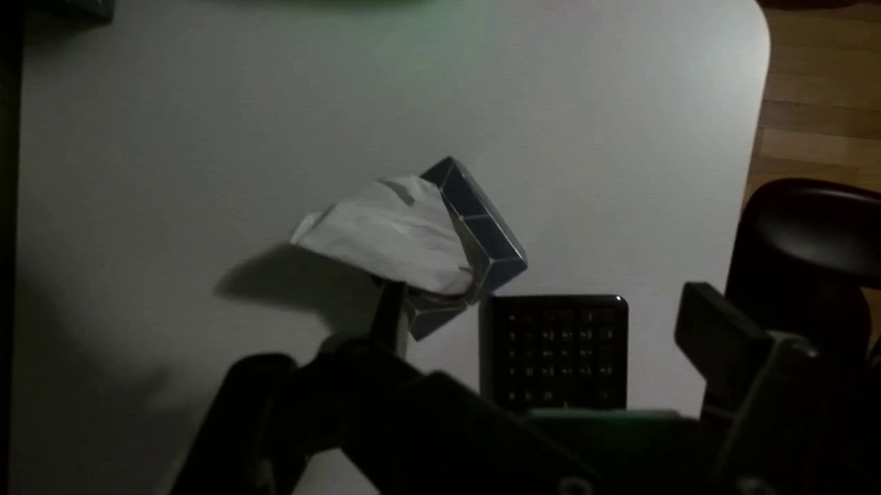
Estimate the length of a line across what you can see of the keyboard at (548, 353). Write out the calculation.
Actual size ≈ 13.8 cm
Endpoints: (490, 354), (626, 352)
Size in pixels = √((626 − 490)² + (354 − 352)²) = 136 px
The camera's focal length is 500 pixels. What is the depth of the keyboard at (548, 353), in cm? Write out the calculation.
Depth = focal length × actual size / size in pixels = 500 × 13.8 / 136 = 50.7 cm
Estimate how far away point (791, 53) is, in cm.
125.2
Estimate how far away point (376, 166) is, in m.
0.54
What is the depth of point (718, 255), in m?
0.51
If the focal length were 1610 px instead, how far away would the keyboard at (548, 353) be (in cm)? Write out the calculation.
Depth = focal length × actual size / size in pixels = 1610 × 13.8 / 136 = 163.4 cm
